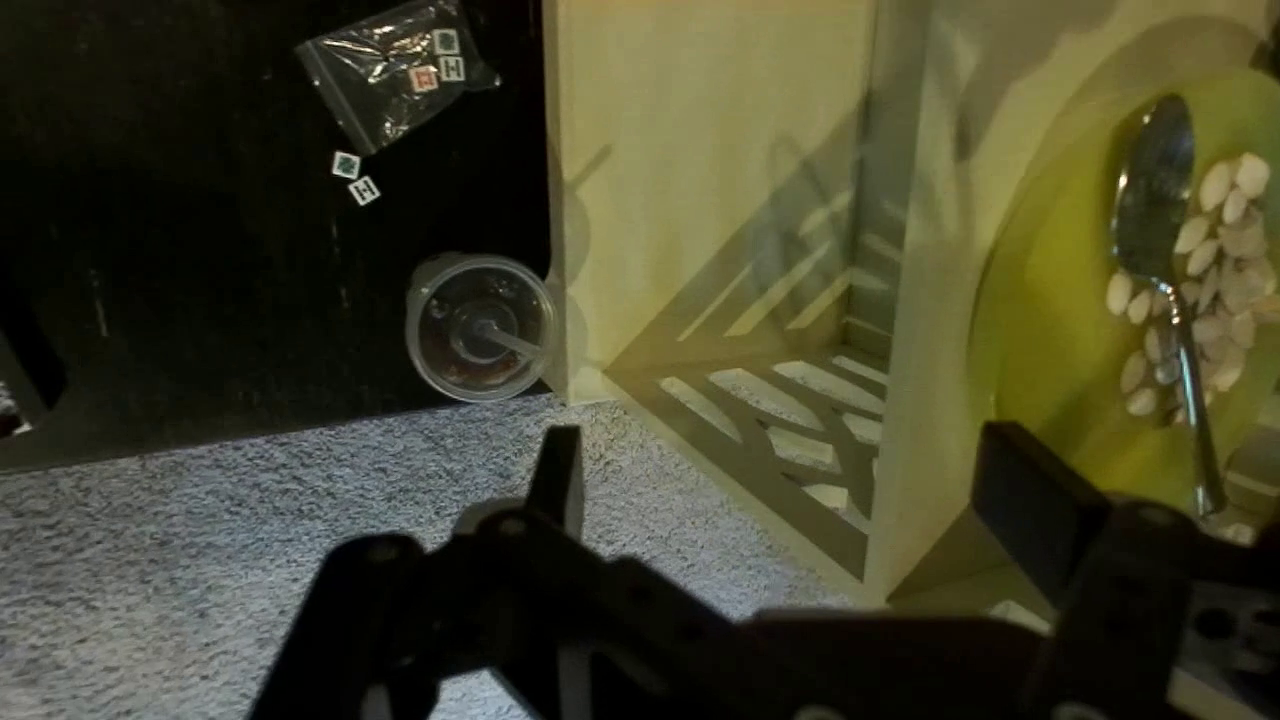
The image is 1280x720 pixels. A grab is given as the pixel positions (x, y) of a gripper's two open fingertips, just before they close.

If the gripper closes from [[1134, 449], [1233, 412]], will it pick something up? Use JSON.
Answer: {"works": true}

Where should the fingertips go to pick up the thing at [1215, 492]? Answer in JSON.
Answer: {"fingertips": [[1156, 449], [1212, 415]]}

